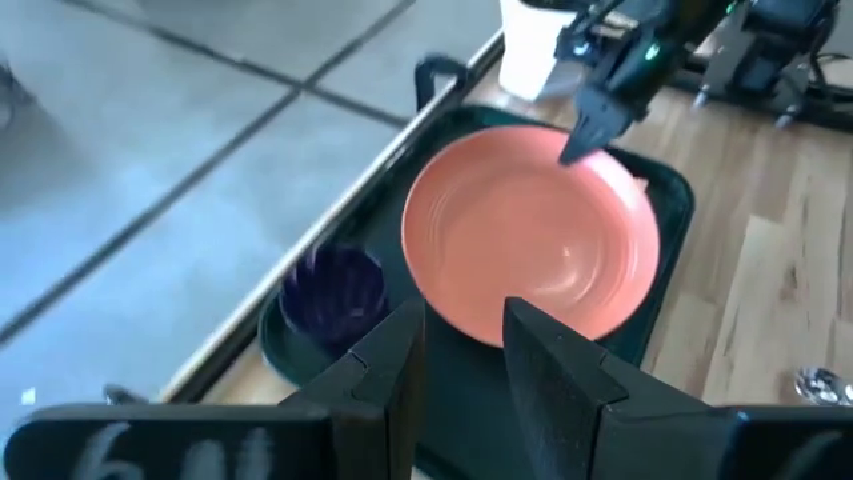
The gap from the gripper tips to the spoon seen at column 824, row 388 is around 44.1 centimeters.
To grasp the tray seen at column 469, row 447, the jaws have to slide right.
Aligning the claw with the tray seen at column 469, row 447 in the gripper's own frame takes 2.5 centimeters to the right and 24.6 centimeters down.
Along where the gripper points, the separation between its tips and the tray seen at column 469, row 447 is 20.2 centimeters.
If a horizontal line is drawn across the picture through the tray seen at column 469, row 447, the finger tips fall above it.
